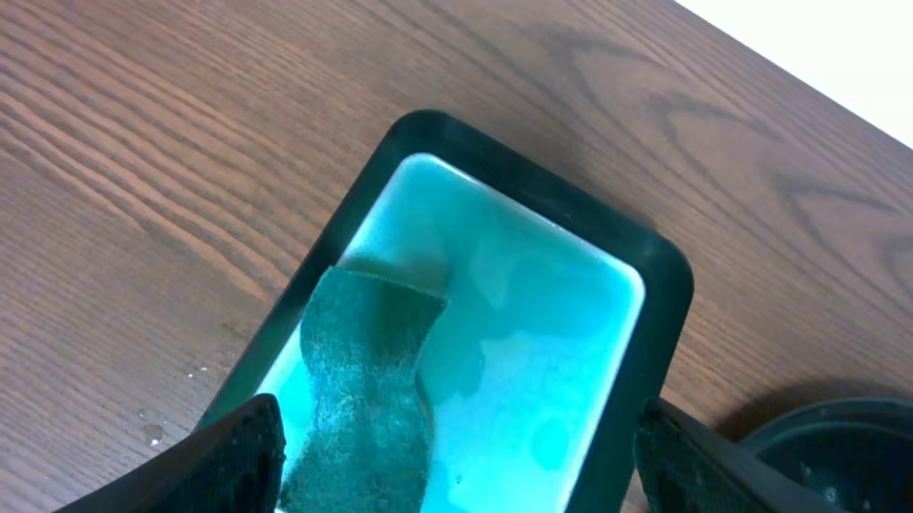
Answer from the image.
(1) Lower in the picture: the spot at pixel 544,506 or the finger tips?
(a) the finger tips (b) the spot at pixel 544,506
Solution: (b) the spot at pixel 544,506
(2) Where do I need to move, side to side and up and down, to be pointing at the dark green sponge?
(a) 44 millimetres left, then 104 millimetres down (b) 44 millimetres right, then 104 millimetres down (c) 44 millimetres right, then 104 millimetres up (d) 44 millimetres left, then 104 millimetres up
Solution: (a) 44 millimetres left, then 104 millimetres down
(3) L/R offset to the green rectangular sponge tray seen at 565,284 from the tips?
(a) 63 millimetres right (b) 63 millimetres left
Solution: (a) 63 millimetres right
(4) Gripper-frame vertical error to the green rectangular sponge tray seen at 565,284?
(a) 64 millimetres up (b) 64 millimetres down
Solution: (b) 64 millimetres down
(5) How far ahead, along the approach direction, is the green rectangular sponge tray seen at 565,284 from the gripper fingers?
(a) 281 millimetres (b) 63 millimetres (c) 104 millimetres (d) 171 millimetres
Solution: (d) 171 millimetres
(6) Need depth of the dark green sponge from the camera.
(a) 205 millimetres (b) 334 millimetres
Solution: (a) 205 millimetres
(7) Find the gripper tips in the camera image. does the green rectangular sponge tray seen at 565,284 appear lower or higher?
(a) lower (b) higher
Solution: (b) higher
